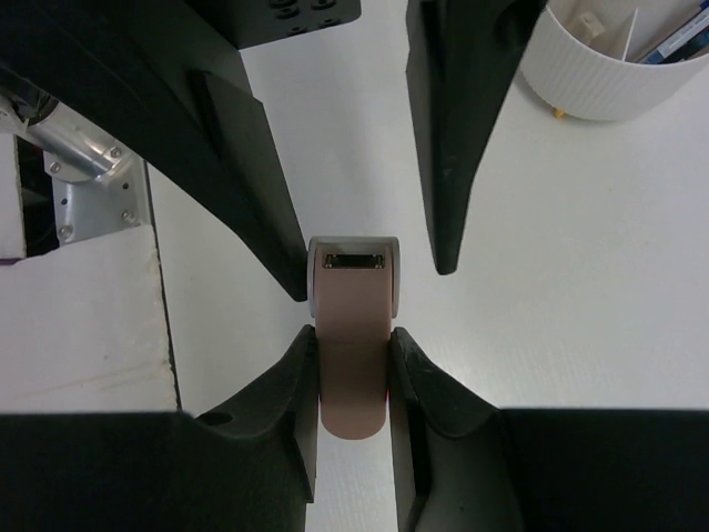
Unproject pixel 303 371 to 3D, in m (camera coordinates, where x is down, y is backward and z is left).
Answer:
(0.025, -0.102, 0.012)

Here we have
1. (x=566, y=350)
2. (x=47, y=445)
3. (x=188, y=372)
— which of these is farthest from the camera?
(x=188, y=372)

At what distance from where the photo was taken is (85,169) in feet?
1.29

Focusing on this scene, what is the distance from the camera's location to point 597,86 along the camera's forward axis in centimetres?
31.8

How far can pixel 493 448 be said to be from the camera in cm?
4.3

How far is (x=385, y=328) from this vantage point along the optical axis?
0.13m

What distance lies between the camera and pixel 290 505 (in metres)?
0.08

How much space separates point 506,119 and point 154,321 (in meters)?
0.36

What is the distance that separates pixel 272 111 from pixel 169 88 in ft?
1.17

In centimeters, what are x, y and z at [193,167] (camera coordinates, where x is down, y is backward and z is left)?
(-2.1, -9.2, 3.4)

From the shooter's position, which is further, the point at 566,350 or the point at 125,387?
the point at 125,387

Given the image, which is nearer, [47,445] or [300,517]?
[47,445]

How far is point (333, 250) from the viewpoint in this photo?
0.429ft

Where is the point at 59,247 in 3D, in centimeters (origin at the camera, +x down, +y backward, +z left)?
(-1.8, -40.6, 27.5)

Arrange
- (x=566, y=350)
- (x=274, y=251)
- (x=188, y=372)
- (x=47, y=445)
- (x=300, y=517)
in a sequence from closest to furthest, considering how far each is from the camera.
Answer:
(x=47, y=445)
(x=300, y=517)
(x=274, y=251)
(x=566, y=350)
(x=188, y=372)

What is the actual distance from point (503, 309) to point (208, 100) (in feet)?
1.04

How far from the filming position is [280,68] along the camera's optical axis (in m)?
0.42

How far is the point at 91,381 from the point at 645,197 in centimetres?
49.8

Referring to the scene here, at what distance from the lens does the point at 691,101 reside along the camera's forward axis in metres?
0.37

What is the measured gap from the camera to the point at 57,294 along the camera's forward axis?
0.39m

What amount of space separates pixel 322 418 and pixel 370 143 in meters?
0.30

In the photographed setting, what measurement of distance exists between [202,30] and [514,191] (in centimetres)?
32.8

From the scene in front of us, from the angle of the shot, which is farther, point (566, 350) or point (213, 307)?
point (213, 307)
